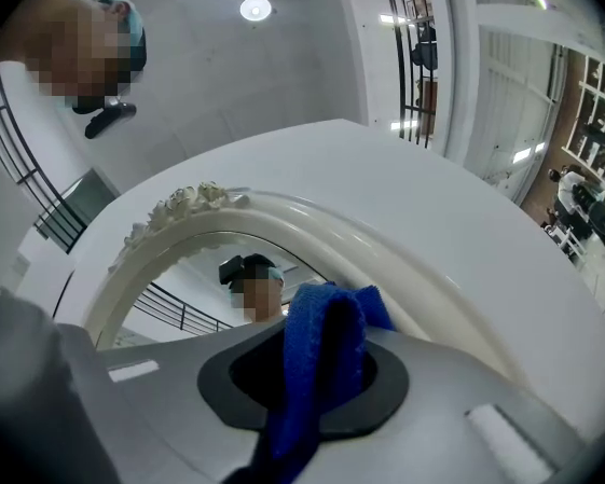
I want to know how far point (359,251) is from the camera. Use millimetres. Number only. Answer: 103
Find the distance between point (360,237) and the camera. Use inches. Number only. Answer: 4.3
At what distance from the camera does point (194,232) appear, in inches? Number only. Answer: 8.8
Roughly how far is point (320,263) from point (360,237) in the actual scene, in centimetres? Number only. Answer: 3.6
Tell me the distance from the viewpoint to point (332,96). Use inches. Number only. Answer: 98.3
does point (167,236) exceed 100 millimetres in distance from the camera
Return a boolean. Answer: True
